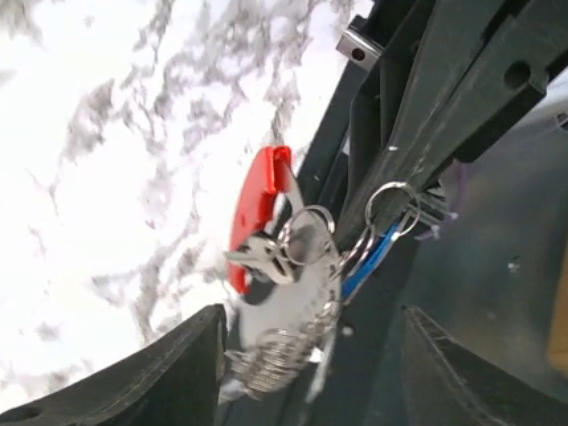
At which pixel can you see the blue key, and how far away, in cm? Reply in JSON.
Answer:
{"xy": [366, 269], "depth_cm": 18.1}

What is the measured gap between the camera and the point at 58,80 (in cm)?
52.6

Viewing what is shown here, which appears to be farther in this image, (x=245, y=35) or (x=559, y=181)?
(x=559, y=181)

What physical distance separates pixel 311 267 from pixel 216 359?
2.40 inches

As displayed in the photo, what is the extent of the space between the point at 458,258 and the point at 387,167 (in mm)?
476

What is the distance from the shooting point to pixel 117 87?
54.2cm

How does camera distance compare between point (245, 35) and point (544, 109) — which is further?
point (245, 35)

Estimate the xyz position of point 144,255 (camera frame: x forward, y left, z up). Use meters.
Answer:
(0.495, 0.128, -0.041)

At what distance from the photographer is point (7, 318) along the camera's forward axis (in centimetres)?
44.3

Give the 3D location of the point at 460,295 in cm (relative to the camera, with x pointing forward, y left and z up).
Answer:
(59.2, -20.8, -9.8)

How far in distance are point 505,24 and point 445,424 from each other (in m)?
0.129

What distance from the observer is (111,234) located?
0.492 m

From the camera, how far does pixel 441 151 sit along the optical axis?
0.563 ft

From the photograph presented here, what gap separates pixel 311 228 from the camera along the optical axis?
189mm

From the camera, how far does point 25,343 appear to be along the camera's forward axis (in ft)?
1.445

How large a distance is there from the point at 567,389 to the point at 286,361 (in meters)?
0.545

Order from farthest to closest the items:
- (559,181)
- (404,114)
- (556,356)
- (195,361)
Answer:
(559,181) > (556,356) > (404,114) > (195,361)

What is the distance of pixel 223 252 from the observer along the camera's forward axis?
1.707 ft
